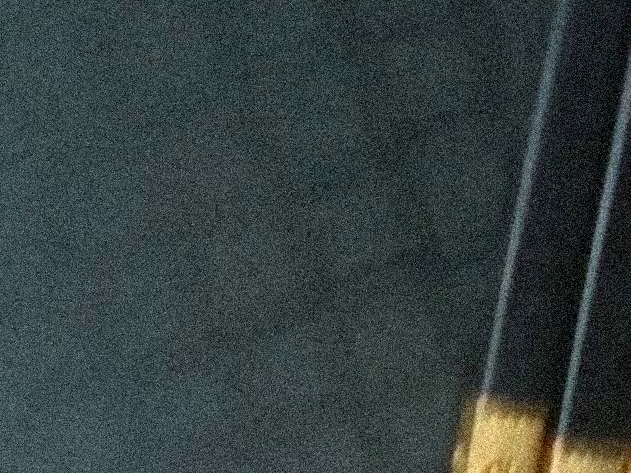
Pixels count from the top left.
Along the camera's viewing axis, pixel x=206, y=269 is 14 centimetres out.
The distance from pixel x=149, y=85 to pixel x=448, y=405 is 5 centimetres.
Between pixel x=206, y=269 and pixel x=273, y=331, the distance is 1 centimetre.
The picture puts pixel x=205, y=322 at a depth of 14 centimetres.
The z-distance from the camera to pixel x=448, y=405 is 15 centimetres.
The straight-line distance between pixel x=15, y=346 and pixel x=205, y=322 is 2 centimetres.
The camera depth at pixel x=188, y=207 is 14 centimetres.
